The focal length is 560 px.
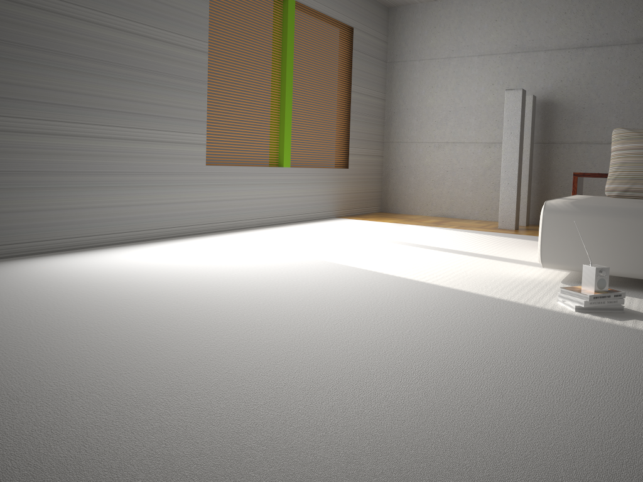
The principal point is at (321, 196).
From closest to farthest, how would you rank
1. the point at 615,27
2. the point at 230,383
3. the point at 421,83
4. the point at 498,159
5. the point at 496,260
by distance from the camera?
the point at 230,383
the point at 496,260
the point at 615,27
the point at 498,159
the point at 421,83

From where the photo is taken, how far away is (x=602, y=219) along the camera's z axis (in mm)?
3433

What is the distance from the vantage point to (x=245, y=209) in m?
5.88

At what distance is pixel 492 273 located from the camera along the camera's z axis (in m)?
3.83

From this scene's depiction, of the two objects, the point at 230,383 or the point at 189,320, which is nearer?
the point at 230,383

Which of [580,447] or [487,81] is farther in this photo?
[487,81]

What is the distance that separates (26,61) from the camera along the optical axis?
3.82m

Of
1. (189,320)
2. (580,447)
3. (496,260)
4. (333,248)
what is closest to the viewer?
(580,447)

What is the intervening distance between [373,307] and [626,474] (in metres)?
1.55

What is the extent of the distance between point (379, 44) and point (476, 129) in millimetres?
1921

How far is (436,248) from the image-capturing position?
4952mm

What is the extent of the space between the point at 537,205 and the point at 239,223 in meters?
4.09

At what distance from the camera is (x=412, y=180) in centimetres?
837

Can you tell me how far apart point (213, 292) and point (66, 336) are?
926 mm

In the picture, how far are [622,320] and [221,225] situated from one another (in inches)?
150

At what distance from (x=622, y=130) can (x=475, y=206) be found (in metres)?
3.21

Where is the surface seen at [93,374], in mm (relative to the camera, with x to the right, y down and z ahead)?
(-744, 584, 1815)

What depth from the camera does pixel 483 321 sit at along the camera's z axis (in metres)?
2.62

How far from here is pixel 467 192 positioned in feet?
26.0

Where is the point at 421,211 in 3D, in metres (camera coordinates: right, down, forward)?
(1.49, 0.23, 8.32)

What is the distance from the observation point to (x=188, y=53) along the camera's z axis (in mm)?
5077

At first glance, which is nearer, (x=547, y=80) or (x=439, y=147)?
(x=547, y=80)

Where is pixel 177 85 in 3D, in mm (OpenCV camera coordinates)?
(-1294, -997, 4985)
